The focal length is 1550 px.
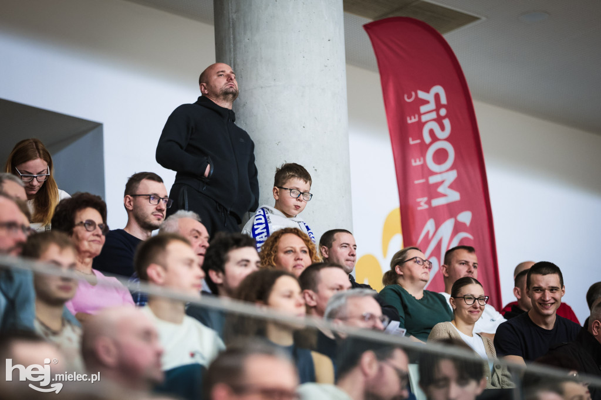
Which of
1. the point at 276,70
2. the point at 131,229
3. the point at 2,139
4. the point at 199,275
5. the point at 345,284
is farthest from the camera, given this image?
the point at 2,139

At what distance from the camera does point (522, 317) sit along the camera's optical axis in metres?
8.27

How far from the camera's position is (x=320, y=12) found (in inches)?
357

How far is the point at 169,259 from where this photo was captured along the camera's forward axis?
4559 millimetres

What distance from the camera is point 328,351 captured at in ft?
11.7

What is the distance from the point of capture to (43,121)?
39.4ft

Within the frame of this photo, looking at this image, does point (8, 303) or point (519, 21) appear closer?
point (8, 303)

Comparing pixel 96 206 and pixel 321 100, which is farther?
pixel 321 100

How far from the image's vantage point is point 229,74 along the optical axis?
27.0ft

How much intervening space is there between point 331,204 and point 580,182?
12198 millimetres

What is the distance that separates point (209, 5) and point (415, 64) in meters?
3.07

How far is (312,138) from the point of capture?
8.68 metres

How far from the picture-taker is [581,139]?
20.7m

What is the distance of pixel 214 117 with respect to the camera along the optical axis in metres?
8.17

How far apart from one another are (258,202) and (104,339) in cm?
566

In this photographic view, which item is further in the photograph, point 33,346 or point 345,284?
point 345,284

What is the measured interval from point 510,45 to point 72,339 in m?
13.0

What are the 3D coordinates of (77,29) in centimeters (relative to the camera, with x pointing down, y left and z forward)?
(-134, 174, 1211)

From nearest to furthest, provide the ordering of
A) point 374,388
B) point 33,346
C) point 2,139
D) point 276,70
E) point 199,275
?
point 33,346 < point 374,388 < point 199,275 < point 276,70 < point 2,139

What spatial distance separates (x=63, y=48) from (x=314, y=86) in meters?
3.63

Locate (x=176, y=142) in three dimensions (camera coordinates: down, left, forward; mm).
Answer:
(-288, 625, 7789)

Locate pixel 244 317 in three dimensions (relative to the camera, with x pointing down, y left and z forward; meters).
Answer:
(0.24, 0.12, 3.18)

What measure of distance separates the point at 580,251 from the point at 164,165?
12.7 meters
